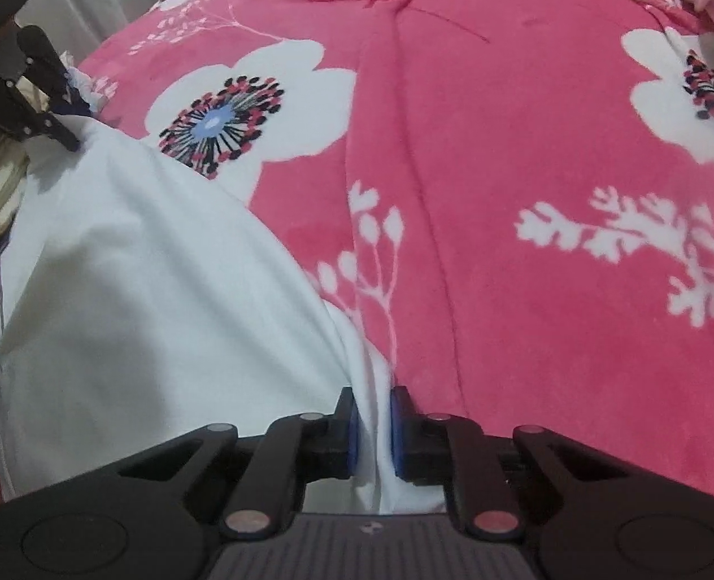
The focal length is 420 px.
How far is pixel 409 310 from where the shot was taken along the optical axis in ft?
0.613

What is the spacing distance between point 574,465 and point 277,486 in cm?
5.7

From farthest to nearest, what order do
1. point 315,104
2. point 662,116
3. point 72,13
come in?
1. point 72,13
2. point 315,104
3. point 662,116

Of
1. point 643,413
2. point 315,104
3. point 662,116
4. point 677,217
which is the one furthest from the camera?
point 315,104

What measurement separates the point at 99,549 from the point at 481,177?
23.0 centimetres

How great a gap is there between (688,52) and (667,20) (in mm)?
62

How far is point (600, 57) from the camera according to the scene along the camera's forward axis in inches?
9.96

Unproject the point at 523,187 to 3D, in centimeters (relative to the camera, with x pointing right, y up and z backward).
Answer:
(9.0, 5.6, -21.2)

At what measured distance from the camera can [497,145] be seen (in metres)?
0.230

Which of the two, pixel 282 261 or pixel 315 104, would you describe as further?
pixel 315 104

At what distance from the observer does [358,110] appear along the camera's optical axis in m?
0.270

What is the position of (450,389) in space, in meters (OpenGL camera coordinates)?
(0.039, -0.041, -0.168)

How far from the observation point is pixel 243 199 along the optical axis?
0.848 feet

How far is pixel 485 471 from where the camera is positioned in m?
0.068

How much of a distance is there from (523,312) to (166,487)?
163mm

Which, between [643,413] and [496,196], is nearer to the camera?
[643,413]

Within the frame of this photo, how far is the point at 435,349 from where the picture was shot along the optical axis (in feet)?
0.580

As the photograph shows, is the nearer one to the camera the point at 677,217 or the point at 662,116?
the point at 677,217

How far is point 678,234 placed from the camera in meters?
0.173

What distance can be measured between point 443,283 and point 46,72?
42.4cm

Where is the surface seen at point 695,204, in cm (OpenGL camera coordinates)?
(18.6, 4.8, -17.4)

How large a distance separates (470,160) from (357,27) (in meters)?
0.211

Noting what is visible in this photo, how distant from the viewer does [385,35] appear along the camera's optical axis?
314 millimetres
